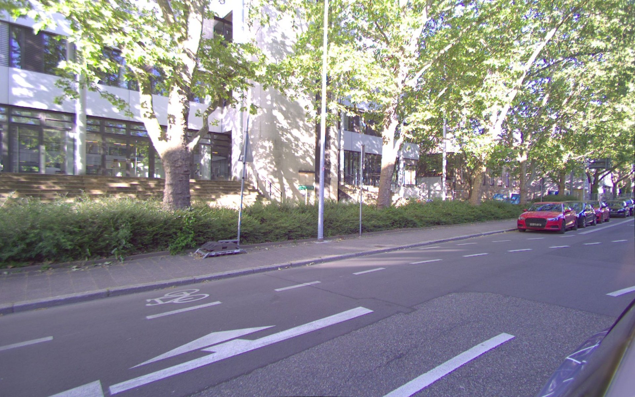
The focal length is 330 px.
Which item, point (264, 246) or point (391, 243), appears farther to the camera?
point (391, 243)

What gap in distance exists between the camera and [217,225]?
8590 mm

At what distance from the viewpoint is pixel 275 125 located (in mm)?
19236

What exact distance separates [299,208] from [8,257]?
7.66 meters

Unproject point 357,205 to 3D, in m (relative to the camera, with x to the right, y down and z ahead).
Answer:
(1.86, 0.44, 13.83)

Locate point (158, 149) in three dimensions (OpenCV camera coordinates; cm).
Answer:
(-405, -114, 861)

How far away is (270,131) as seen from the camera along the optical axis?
19.1m

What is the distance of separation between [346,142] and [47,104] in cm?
2109

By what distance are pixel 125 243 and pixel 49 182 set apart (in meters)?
8.45

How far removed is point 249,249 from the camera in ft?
28.6

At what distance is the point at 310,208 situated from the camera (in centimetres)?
1238

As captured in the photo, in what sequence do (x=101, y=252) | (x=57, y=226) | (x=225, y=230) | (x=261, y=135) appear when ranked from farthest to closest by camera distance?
(x=261, y=135), (x=225, y=230), (x=101, y=252), (x=57, y=226)

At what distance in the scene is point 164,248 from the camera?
774cm

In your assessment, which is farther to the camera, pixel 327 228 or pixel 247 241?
pixel 327 228

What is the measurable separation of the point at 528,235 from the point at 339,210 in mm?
7853

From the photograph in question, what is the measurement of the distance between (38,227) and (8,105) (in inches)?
541

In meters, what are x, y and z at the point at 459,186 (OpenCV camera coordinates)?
(21.68, -1.12, 48.76)

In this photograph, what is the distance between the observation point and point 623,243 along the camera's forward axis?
10922 mm

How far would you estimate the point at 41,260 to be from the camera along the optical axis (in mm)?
6436

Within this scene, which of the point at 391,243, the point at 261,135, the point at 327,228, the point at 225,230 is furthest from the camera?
the point at 261,135

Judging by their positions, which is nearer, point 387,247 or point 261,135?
point 387,247

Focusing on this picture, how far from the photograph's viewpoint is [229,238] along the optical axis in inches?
349

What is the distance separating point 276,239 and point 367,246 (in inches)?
108
